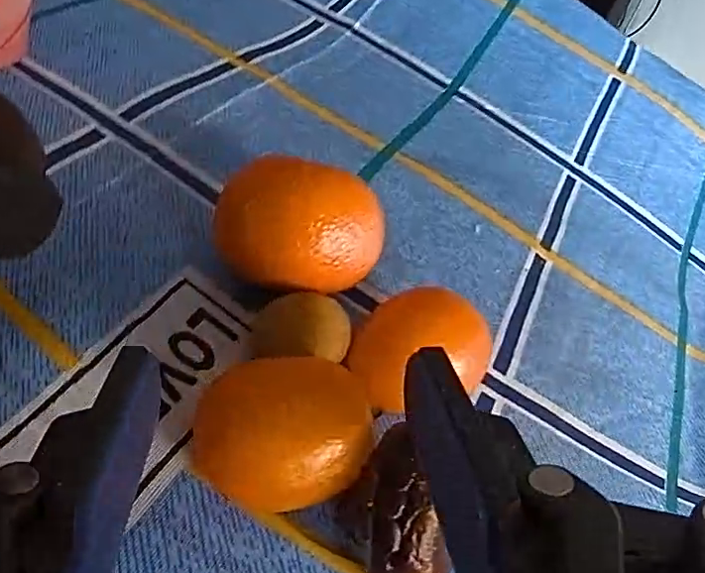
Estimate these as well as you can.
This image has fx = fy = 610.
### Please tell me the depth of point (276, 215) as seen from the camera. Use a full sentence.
In camera coordinates, point (276, 215) has a depth of 15.5 centimetres.

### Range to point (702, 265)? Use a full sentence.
In this image, the depth of point (702, 265) is roughly 29.6 centimetres.

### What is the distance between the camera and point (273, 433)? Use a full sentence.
Measured from the camera, point (273, 433) is 12.0 centimetres away.

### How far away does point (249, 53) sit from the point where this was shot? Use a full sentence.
The estimated depth of point (249, 53) from the camera is 26.2 centimetres.

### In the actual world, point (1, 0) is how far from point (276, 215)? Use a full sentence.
Between point (1, 0) and point (276, 215), the distance is 13.2 centimetres.

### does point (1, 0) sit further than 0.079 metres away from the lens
yes

